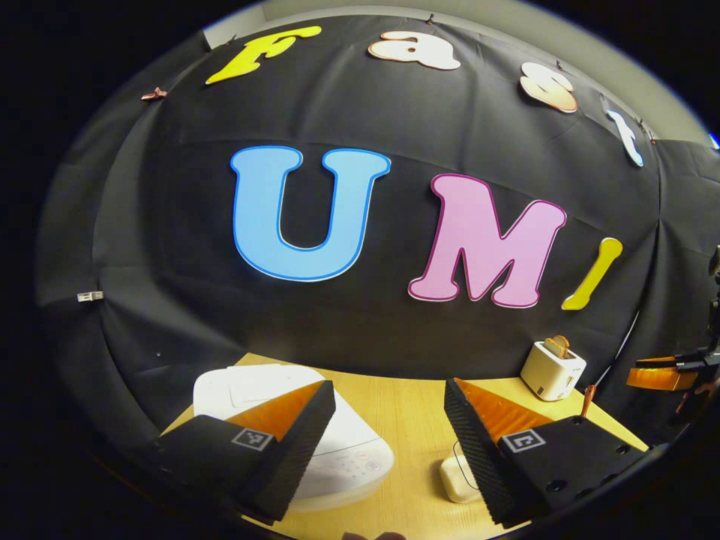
[request] Is pixel column 486, row 397 nearer the camera than pixel column 411, row 255 is? True or false?
[reply] true
[request] Is pixel column 519, row 359 set back farther from the camera than pixel column 469, row 191? True or false?
[reply] true
[request] Tell me the distance between the camera and pixel column 352, row 307. Give it in mm.
[reply] 550 mm
